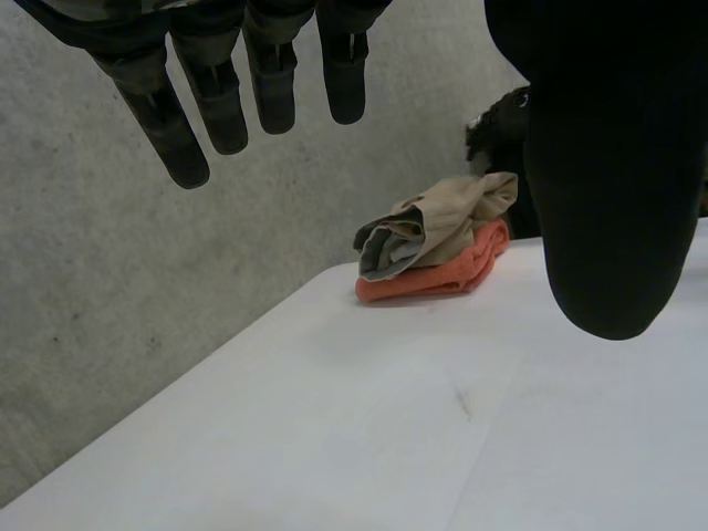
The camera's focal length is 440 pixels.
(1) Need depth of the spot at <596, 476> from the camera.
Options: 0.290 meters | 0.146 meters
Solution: 0.290 meters
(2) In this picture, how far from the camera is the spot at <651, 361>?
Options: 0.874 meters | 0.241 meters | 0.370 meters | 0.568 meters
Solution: 0.370 meters
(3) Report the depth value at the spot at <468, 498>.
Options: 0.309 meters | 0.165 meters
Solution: 0.309 meters
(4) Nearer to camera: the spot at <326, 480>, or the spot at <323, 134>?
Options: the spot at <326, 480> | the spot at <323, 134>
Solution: the spot at <326, 480>
